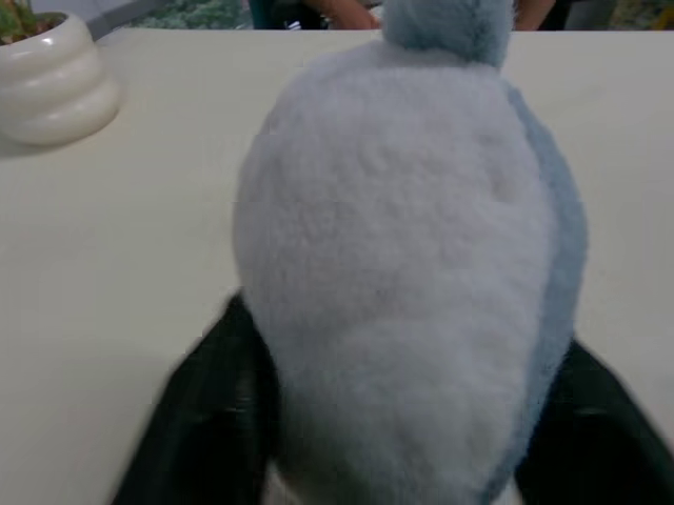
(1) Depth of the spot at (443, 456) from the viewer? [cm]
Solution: Looks like 5.2cm.
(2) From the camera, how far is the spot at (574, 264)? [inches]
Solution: Somewhere near 2.4in.
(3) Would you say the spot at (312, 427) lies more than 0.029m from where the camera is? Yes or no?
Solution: Yes.
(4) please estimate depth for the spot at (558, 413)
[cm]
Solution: 6.3cm or so.
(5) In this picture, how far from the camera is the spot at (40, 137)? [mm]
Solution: Maybe 311mm.
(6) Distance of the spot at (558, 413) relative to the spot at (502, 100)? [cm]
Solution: About 4.9cm, straight-line.
